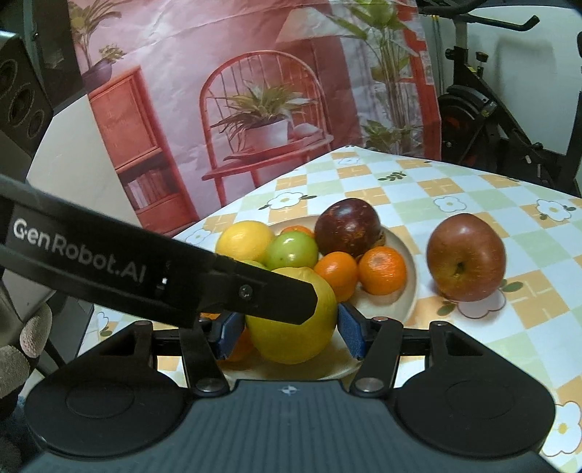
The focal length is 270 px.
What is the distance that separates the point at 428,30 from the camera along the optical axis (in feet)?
3.200

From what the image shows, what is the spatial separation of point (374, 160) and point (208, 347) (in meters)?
0.476

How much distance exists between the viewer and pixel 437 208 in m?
0.291

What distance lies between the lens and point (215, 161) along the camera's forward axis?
2.726ft

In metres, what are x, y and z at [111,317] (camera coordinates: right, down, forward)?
(-0.218, 0.095, 0.270)

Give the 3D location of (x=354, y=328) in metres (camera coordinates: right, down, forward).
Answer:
(0.027, 0.037, 0.107)

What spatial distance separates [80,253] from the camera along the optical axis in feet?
0.159

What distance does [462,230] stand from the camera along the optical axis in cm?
15.7

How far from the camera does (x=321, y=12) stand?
657mm

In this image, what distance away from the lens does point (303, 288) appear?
11.5 cm

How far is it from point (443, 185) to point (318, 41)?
0.699 m

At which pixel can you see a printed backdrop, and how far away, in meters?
(255, 108), 0.784 meters

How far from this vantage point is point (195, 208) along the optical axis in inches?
34.78

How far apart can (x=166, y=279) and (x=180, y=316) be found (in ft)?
0.036

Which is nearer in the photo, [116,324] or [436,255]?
[436,255]

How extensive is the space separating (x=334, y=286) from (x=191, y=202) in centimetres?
78.7

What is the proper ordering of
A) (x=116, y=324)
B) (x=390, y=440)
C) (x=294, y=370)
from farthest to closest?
1. (x=116, y=324)
2. (x=294, y=370)
3. (x=390, y=440)

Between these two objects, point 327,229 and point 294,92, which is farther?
point 294,92
